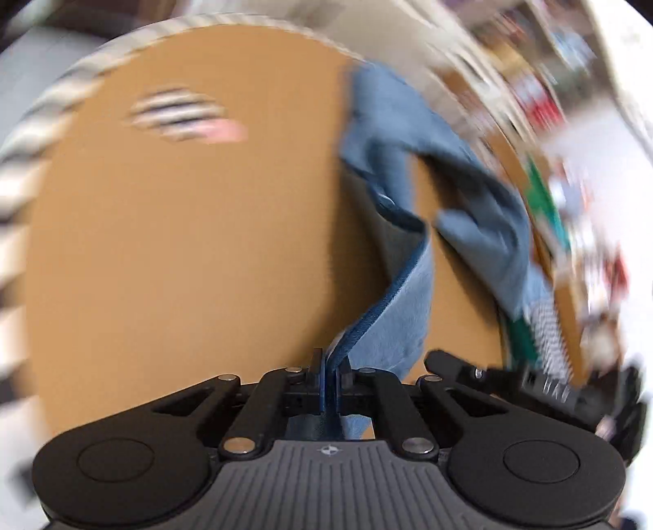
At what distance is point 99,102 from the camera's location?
0.393ft

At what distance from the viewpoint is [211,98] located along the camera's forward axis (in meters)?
0.181

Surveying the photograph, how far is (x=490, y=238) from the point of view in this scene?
0.372 meters

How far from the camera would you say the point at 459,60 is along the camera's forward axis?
35.93 inches

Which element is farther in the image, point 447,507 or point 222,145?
point 222,145

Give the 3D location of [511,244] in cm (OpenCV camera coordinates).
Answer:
(25.1, -5.2, 36.8)

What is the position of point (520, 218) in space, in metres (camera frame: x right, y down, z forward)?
(0.263, -0.089, 0.357)

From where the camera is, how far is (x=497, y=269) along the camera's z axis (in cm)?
38.6

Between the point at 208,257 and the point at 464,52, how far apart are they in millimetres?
1313

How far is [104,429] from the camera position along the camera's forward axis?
0.053 m

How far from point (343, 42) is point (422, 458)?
1251mm

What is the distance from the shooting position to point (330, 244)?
0.212 m

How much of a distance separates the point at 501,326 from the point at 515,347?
45 mm

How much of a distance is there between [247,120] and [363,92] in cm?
20.9

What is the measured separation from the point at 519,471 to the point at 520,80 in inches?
62.38

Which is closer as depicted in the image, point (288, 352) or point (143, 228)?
point (143, 228)

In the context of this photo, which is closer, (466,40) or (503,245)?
(503,245)

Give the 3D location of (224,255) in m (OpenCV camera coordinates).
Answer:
(-0.055, -0.014, 0.151)

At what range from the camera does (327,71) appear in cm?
32.3

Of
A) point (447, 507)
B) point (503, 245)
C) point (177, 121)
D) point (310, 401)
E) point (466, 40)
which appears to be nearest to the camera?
point (447, 507)

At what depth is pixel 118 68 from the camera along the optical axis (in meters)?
0.133

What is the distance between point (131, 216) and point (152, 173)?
0.030 m

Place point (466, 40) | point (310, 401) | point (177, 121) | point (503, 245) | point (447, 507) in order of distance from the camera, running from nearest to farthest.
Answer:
point (447, 507), point (310, 401), point (177, 121), point (503, 245), point (466, 40)
